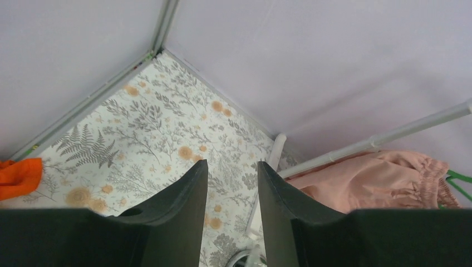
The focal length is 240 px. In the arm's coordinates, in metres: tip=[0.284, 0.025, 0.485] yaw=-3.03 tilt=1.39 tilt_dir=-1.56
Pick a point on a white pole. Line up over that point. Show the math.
White pole: at (459, 110)
Spot straight below the gripper: (129, 233)
Gap right in the picture ≈ 0.384 m
Gap up in the picture ≈ 0.154 m
Picture right, in the arm's axes = (cos(yaw), sin(yaw)) = (cos(-3.03), sin(-3.03)) = (-0.994, -0.111)
Picture up, in the arm's axes = (-sin(yaw), cos(yaw)) = (0.111, -0.994)
Move = gap right · picture right + gap up · picture up = 0.384 · (-0.994, -0.111) + 0.154 · (0.111, -0.994) = (-0.365, -0.196) m
Goal = tip + move = (0.284, 0.025) + (-0.365, -0.196) = (-0.081, -0.171) m
Length of the move = √((-0.365)² + (-0.196)²) = 0.414 m
Lined up to begin with (within 0.02 m)? 0.414 ≥ 0.02, so no
